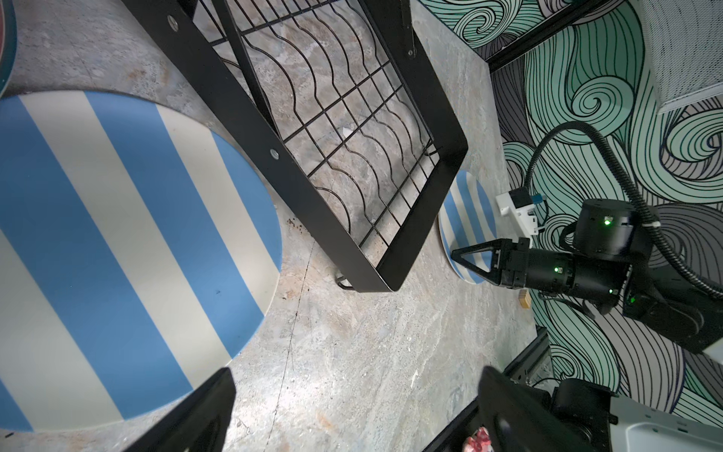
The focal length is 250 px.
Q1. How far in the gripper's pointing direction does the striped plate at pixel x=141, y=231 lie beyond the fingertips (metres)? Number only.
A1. 0.103

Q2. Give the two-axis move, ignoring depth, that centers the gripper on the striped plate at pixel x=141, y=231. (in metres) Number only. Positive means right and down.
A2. [-0.152, -0.007]

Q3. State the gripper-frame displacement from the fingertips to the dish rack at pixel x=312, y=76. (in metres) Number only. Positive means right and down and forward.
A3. [-0.045, -0.106, 0.264]

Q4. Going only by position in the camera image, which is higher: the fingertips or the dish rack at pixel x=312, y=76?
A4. the dish rack at pixel x=312, y=76

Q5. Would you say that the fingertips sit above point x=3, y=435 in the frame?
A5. yes

